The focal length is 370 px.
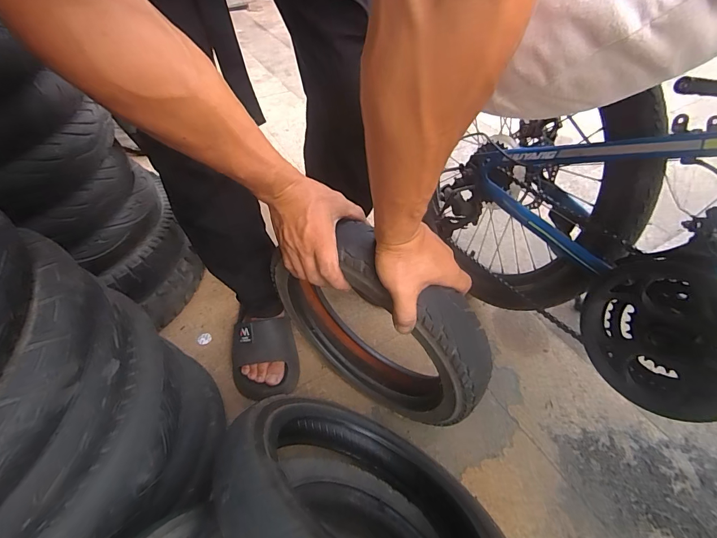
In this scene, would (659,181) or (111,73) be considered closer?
(111,73)

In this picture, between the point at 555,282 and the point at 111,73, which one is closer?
the point at 111,73

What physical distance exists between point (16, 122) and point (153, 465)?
0.463 meters

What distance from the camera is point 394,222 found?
33.6 cm

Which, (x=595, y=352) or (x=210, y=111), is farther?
(x=595, y=352)

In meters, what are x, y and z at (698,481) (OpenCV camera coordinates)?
(0.522, 0.326, 0.564)

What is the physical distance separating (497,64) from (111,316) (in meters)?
0.410

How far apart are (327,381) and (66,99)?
0.593 meters

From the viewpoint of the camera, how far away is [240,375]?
0.646 metres

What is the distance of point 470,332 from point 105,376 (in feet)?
1.213

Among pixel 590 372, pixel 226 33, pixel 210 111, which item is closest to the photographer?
pixel 210 111

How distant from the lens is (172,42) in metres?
0.267

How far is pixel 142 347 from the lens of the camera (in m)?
0.421

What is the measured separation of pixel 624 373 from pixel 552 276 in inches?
6.58

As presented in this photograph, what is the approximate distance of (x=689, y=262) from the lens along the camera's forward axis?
391 millimetres

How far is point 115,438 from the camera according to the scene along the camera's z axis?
358 mm

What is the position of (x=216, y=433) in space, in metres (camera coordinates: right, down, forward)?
(-0.217, 0.251, 0.560)

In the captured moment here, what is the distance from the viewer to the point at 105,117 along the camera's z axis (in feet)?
2.009

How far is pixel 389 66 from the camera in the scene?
0.719 ft

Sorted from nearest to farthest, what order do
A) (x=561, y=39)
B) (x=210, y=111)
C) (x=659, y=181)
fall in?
1. (x=561, y=39)
2. (x=210, y=111)
3. (x=659, y=181)

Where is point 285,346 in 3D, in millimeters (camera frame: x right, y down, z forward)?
(-135, 141, 672)

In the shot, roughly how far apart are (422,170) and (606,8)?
0.439ft

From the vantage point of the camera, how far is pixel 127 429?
37.1cm
